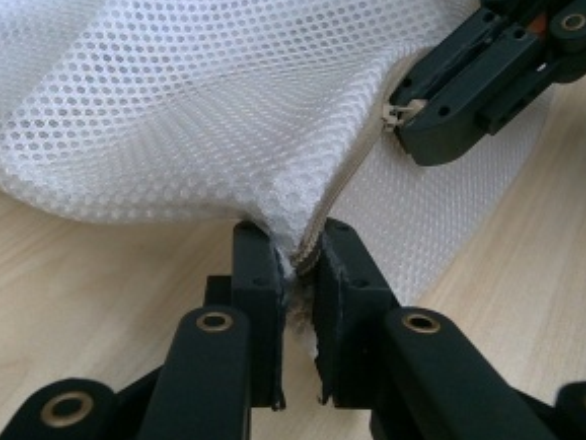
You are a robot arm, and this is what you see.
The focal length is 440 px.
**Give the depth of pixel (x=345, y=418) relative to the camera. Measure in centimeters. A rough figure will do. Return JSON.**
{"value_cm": 14}

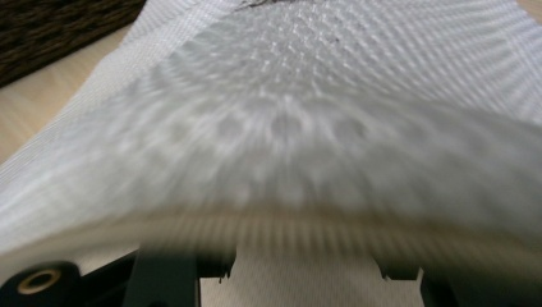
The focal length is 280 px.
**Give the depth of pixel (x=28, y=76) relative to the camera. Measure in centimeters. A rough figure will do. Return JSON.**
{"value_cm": 23}

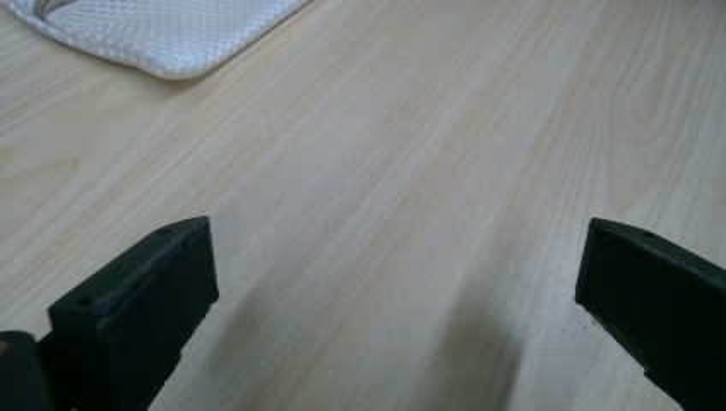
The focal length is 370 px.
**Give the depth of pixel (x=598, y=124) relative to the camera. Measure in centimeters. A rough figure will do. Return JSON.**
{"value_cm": 16}

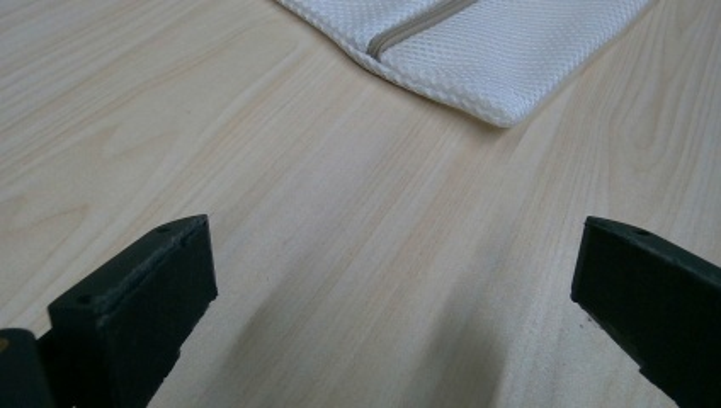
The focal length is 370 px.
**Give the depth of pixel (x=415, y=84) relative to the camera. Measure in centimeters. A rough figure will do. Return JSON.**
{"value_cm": 17}

